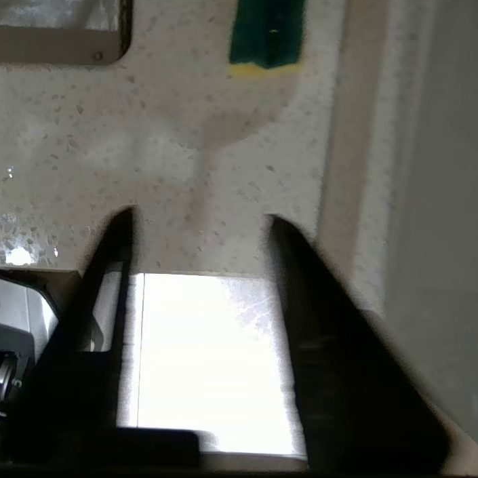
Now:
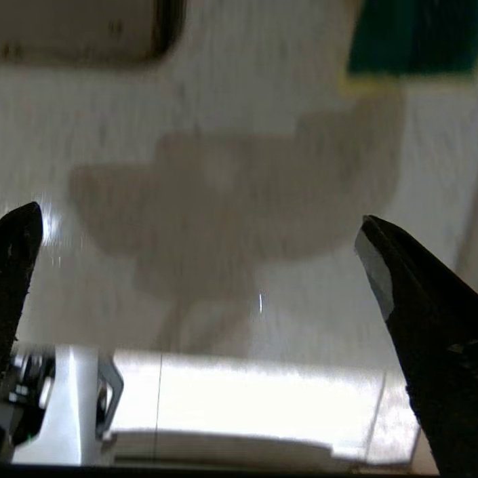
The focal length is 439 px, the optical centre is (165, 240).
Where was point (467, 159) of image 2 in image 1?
[318, 120]
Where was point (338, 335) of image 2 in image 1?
[250, 249]
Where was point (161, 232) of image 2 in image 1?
[122, 176]
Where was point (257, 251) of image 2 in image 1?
[188, 188]
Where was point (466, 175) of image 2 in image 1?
[319, 130]
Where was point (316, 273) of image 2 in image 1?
[230, 203]
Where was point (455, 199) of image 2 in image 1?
[314, 147]
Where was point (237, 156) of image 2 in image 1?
[170, 123]
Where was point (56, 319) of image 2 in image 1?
[48, 245]
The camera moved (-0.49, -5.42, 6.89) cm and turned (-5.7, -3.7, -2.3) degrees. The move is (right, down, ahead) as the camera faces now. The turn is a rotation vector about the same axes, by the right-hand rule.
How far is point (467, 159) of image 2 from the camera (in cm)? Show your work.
Match in image 1: (318, 120)
Lens distortion: small
Corrected for the turn = (318, 120) rotated by (5.7, 3.7, 2.3) degrees = (362, 75)
Parallax in x = 362 - 467 = -105 px
Pixels from centre = 362 - 165 = 197 px
Depth = (focal length * move right - pixels from centre * move ahead) / parallax = (439 * (-0.49) - 197 * 6.89) / (-105) = (-215.11 - 1357.33) / (-105) = -1572.44 / (-105) = 15.0 cm
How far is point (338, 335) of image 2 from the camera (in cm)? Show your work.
Match in image 1: (250, 249)
Lens distortion: small
Corrected for the turn = (250, 249) rotated by (5.7, 3.7, 2.3) degrees = (281, 209)
Parallax in y = 209 - 335 = -126 px
Pixels from centre = 209 - 240 = -31 px
Depth = (focal length * move down - pixels from centre * move ahead) / parallax = (439 * (-5.42) - (-31) * 6.89) / (-126) = (-2379.38 - (-213.59)) / (-126) = -2165.79 / (-126) = 17.2 cm
